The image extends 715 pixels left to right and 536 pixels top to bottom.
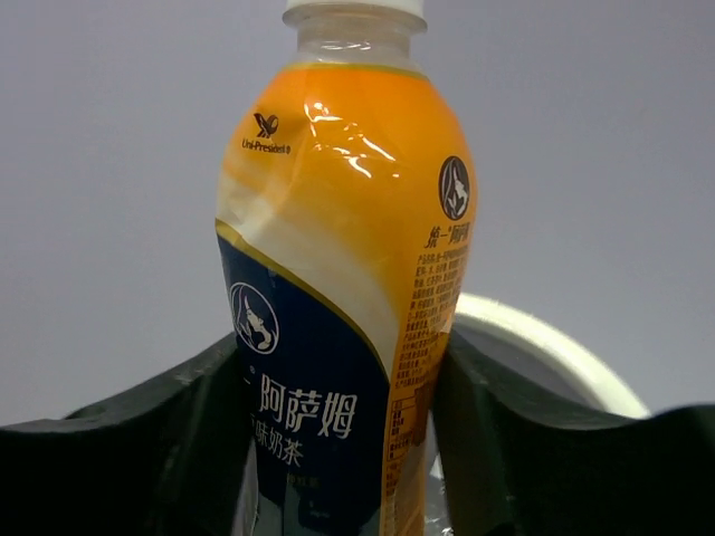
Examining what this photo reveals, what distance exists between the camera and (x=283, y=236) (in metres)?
0.095

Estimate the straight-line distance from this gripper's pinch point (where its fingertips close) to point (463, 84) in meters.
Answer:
0.311

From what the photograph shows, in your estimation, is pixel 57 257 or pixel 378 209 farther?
pixel 57 257

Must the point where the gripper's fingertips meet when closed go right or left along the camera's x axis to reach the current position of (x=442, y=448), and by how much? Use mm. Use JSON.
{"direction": "right", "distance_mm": 27}

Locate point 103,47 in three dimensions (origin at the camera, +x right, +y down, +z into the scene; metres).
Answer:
(-0.206, -0.180, 0.350)

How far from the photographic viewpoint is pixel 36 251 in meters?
0.364

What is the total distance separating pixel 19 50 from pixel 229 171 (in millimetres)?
332

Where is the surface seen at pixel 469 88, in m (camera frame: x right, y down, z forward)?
(0.096, -0.159, 0.382)

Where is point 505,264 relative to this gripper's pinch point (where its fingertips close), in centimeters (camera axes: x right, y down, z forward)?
(15.3, -2.6, 29.7)

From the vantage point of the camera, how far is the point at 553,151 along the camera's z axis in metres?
0.378

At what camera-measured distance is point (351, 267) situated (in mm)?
96

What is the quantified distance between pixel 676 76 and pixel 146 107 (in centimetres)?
42.3

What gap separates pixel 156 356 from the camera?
18.75 inches

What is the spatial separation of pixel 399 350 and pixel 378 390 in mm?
11

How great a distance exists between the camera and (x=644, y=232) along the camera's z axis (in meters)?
0.377

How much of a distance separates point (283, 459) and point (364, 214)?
0.222 feet

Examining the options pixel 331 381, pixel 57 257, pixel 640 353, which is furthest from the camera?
pixel 640 353

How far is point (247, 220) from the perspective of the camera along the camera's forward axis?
0.324ft

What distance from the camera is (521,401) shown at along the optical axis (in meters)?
0.079

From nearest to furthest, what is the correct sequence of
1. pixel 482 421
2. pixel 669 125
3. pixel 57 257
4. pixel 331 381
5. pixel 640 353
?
pixel 482 421
pixel 331 381
pixel 669 125
pixel 57 257
pixel 640 353

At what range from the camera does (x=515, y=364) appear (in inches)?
11.48

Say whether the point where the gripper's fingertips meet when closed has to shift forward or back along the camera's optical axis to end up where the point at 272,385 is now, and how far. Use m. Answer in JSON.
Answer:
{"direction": "back", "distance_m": 0.041}

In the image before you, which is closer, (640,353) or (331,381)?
(331,381)

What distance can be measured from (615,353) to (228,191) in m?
0.451

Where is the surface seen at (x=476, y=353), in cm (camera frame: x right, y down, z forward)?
(2.9, 2.0, 10.9)

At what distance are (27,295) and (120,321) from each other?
0.277ft

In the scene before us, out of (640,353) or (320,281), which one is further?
(640,353)
